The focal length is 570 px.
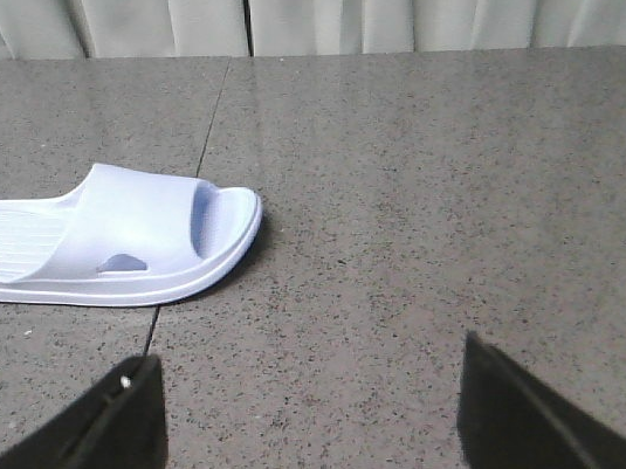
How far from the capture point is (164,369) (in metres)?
0.35

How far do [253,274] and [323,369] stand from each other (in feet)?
0.31

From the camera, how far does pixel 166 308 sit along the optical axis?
0.39 metres

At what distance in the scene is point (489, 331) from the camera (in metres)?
0.36

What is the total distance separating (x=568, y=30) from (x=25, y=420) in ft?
2.21

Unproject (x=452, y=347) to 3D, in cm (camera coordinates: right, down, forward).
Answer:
(8.5, 6.9, 35.4)

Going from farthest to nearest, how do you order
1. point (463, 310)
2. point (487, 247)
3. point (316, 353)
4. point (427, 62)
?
point (427, 62), point (487, 247), point (463, 310), point (316, 353)

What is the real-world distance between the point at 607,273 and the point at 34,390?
37.5cm

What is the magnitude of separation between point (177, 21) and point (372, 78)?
23.6 centimetres

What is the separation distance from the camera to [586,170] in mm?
493

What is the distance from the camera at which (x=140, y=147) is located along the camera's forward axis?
0.54 metres

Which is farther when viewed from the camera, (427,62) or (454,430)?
(427,62)

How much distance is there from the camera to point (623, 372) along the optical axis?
0.34 metres

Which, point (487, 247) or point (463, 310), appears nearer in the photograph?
point (463, 310)

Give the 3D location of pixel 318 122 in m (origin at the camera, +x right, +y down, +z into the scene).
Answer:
(0.006, -0.110, 0.567)

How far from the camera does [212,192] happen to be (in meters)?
0.43

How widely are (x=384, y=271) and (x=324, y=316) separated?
59 mm

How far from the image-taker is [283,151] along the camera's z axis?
0.53 meters

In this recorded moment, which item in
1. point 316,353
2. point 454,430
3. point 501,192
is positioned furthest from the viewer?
point 501,192

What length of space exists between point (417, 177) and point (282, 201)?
0.385 feet

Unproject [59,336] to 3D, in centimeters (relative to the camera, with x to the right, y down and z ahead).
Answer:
(-16.3, 6.5, 36.9)

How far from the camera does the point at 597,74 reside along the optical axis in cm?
62.7

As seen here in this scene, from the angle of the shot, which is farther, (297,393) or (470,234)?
(470,234)
